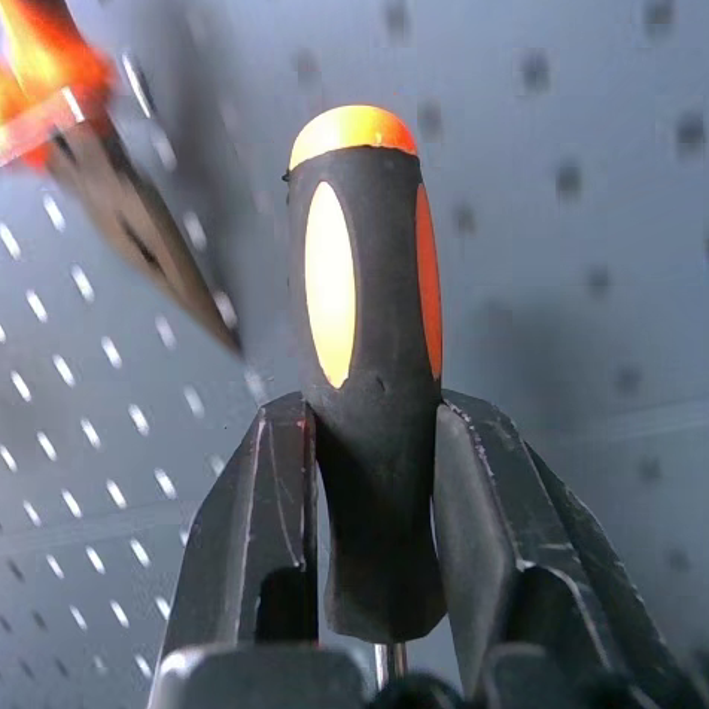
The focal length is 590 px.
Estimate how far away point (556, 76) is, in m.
0.132
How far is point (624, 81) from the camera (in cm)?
12.8
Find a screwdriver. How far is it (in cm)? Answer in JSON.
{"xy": [362, 283], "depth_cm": 8.5}
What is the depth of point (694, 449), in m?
0.150
